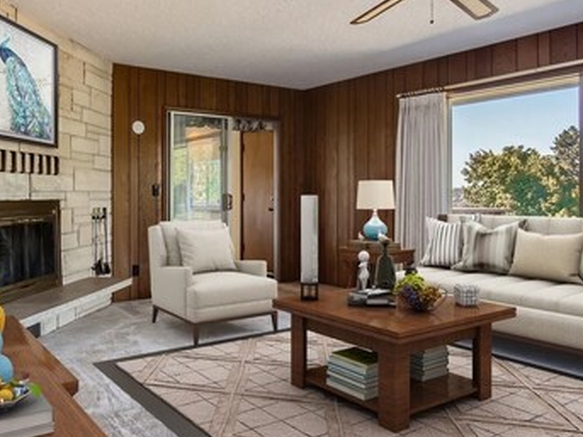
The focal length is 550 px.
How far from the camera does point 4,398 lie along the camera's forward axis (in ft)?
3.62

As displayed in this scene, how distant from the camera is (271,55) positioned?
5.16m

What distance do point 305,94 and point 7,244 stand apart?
14.0 ft

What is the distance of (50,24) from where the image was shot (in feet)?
13.3

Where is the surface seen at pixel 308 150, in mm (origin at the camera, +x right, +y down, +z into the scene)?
(201, -874, 6950)

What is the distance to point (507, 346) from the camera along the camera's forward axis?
4.00 m

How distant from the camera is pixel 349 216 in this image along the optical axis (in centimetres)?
644

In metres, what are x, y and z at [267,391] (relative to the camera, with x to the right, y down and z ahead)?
(-0.13, 0.92, 2.96)

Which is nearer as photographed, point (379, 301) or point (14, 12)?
point (379, 301)

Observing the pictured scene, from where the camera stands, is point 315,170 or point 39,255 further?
point 315,170

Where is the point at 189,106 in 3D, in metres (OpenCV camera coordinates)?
(-1.13, -1.24, 5.89)

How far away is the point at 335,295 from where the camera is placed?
10.8 ft

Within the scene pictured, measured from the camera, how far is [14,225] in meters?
3.75

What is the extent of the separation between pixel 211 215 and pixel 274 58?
250cm

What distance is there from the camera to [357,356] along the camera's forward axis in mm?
2836

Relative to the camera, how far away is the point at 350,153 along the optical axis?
20.9ft

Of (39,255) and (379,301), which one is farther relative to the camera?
(39,255)

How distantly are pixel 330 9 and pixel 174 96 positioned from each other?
7.94 ft

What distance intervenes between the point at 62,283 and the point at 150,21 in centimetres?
218

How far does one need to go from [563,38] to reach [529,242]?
171 cm

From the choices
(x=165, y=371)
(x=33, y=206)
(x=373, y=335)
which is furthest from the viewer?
(x=33, y=206)

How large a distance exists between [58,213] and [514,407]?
3467mm

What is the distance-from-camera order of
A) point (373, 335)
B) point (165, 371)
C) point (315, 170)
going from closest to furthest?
point (373, 335), point (165, 371), point (315, 170)
